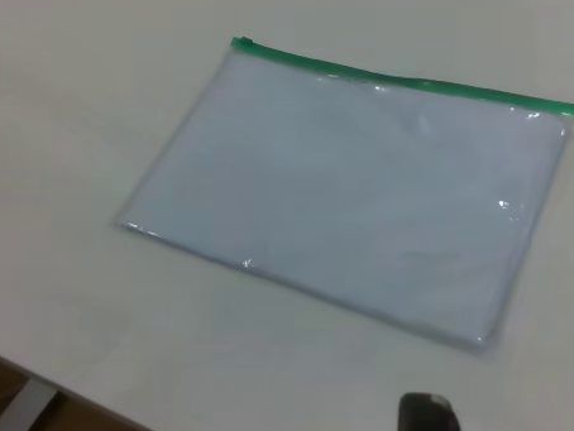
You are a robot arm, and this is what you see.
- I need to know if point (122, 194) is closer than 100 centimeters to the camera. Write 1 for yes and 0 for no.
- 1
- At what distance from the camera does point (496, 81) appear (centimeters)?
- About 67.2 centimeters.
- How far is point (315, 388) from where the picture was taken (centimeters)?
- 52.2 centimeters, roughly.
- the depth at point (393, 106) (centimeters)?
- It's 66.4 centimeters away.
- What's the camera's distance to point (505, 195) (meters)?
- That's 0.601 meters.
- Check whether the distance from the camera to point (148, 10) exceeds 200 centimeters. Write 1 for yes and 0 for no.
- 0
